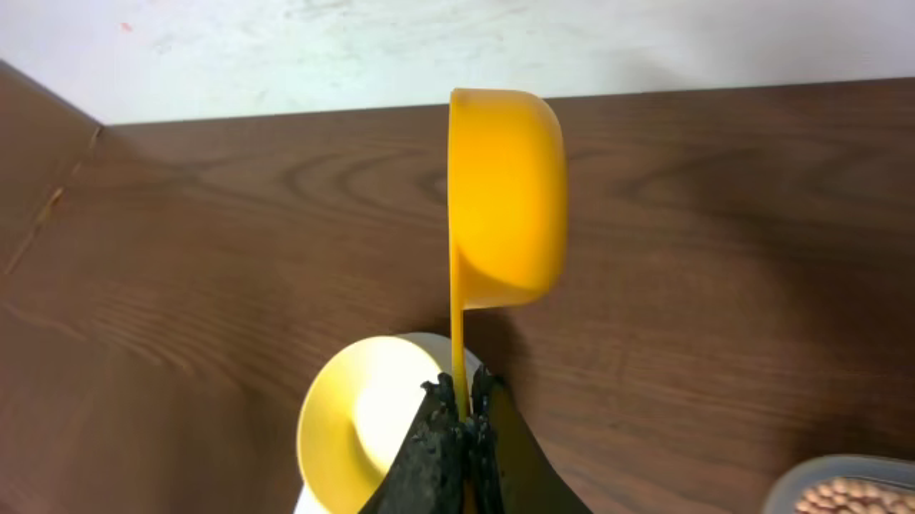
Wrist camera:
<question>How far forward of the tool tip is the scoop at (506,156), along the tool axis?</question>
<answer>0.029m</answer>
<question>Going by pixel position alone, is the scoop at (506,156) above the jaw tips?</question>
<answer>yes</answer>
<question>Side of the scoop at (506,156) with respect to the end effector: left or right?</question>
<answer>right</answer>
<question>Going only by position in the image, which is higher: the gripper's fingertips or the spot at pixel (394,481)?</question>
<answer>the gripper's fingertips</answer>
